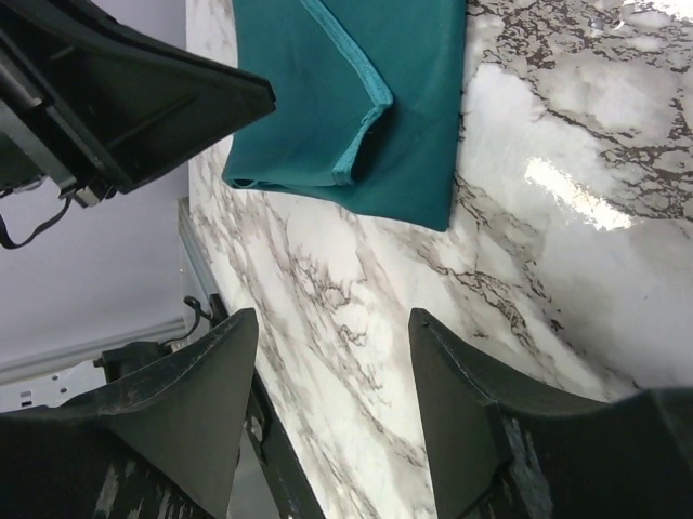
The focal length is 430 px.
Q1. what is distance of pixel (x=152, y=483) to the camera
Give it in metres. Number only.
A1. 0.07

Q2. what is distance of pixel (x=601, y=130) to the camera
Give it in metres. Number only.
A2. 0.12

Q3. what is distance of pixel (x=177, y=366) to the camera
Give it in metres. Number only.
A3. 0.09

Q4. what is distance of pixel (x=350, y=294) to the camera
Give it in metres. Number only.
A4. 0.26

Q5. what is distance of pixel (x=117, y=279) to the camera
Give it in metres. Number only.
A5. 0.72

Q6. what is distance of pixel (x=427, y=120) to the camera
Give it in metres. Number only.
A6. 0.17

